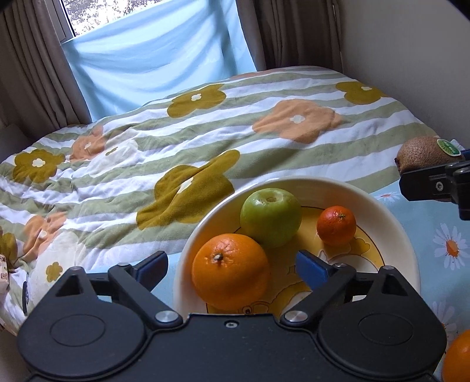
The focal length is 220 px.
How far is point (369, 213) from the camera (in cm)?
17.4
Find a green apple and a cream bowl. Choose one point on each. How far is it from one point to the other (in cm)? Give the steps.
Green apple: pixel (270, 217), depth ~ 16.9 cm
Cream bowl: pixel (391, 232), depth ~ 15.4 cm
Gap in the image plane ~ 11.1 cm
Depth gap = 16.9 - 15.4 = 1.5 cm
Straight-line distance = sqrt(gap in the image plane**2 + depth gap**2) = sqrt(11.1**2 + 1.5**2) = 11.2 cm
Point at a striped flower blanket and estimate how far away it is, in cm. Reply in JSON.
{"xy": [206, 132], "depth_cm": 71.6}
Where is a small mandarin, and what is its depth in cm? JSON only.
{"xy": [336, 225], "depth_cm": 17.0}
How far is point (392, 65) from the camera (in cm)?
64.4
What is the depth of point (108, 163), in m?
0.740
